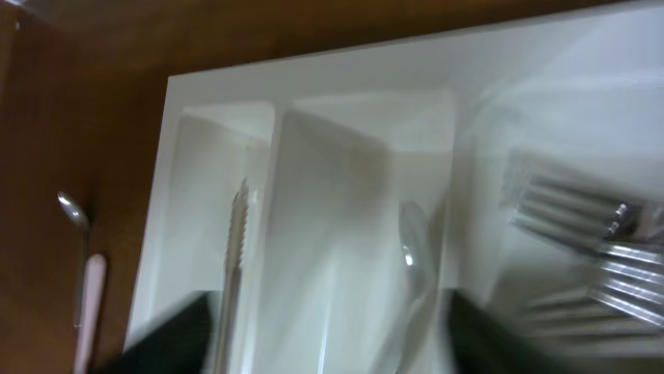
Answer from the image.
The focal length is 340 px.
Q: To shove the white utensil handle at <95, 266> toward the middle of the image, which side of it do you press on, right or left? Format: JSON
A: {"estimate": "left"}
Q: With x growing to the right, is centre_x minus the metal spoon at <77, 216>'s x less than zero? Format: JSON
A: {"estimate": "no"}
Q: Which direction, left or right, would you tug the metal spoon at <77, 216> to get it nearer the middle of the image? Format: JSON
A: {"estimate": "right"}
